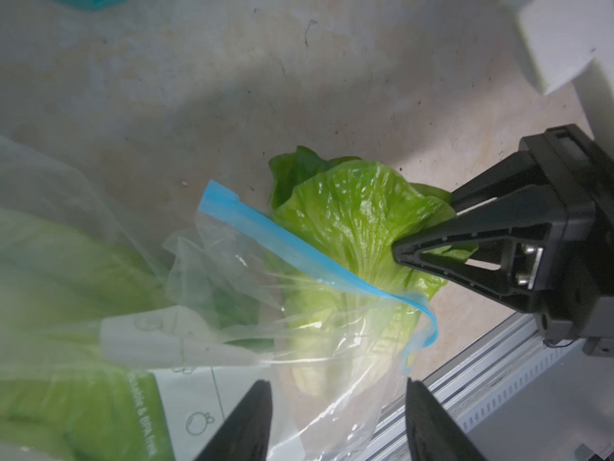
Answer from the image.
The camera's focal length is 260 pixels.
Seen from the camera, the spot at <411, 236> lies at a depth of 13.2 centimetres.
From where the picture was taken, the spot at <389, 123> is about 21.3 centimetres away.
The camera is separated from the spot at <432, 443> by 6.4 centimetres.
The spot at <352, 293> appears at a camera distance of 13.6 centimetres.
Looking through the camera, the spot at <48, 14> is about 15.3 centimetres away.
